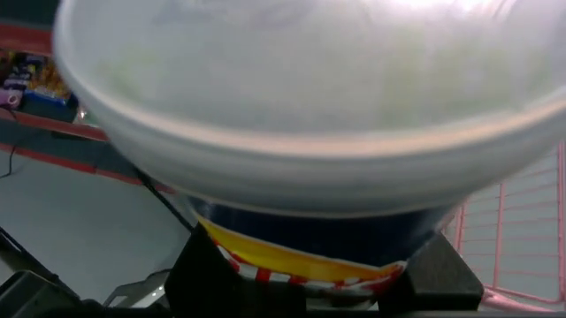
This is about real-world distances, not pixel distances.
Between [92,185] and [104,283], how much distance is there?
419 millimetres

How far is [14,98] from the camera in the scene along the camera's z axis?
0.893 meters

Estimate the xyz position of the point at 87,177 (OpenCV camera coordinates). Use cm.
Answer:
(-85.4, 8.6, 126.6)

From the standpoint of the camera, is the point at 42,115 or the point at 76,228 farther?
the point at 76,228

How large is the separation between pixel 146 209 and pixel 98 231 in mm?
216

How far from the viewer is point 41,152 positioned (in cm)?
130.4

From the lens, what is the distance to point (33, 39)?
42.5cm

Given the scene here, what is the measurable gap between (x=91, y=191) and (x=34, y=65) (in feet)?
1.781

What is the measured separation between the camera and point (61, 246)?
3.882 ft

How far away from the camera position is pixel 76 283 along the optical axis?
1129 millimetres

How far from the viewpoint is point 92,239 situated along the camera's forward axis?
1176mm

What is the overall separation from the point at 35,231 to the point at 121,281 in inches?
18.35

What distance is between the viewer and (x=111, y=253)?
1.149m

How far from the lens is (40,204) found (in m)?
1.255

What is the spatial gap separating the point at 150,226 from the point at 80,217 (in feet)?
1.057

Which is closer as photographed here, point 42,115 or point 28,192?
point 42,115

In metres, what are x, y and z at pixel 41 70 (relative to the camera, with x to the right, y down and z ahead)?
(-0.752, -0.275, 0.901)

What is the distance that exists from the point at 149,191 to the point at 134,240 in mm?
205

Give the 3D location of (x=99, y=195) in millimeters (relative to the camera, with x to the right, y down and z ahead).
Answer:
(-778, 163, 1231)

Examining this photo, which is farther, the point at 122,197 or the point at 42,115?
the point at 122,197

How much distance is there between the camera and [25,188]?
128.9cm
